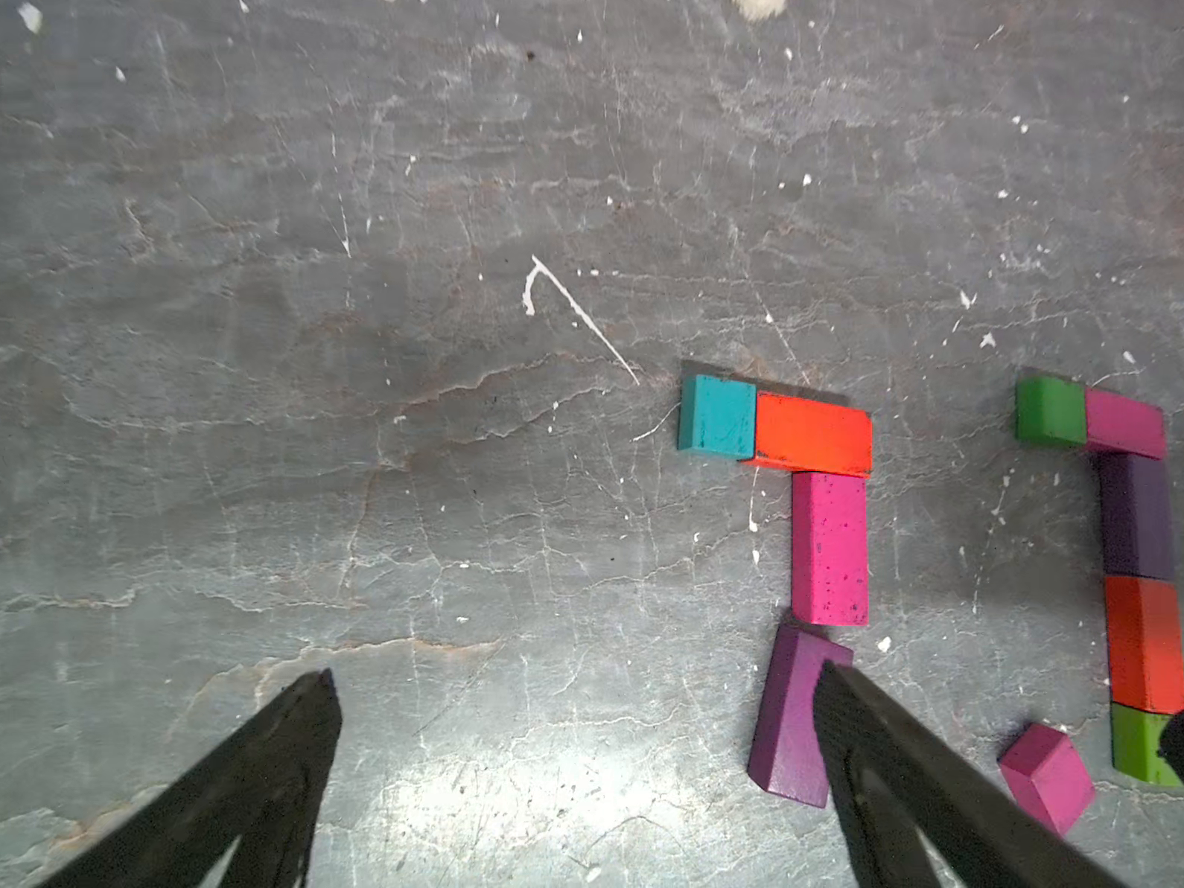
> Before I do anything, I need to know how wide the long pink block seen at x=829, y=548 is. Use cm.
Approximately 3.3 cm
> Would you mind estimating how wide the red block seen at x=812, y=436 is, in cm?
Approximately 3.0 cm
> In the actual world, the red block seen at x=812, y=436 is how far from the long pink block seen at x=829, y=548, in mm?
Approximately 46 mm
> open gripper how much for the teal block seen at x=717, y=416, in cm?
Approximately 3.3 cm
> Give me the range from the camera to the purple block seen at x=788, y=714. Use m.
Approximately 0.205 m
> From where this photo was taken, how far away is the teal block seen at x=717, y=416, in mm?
Approximately 214 mm
